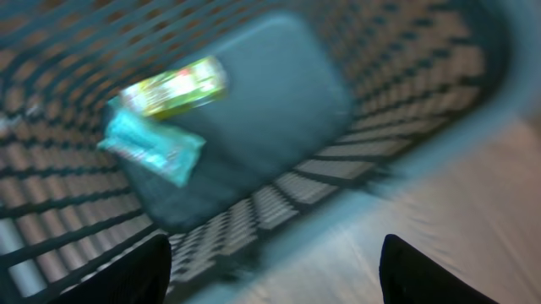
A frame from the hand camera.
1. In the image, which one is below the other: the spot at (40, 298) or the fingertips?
the spot at (40, 298)
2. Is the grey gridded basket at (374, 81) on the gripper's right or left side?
right
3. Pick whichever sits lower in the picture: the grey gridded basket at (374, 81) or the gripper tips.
the gripper tips
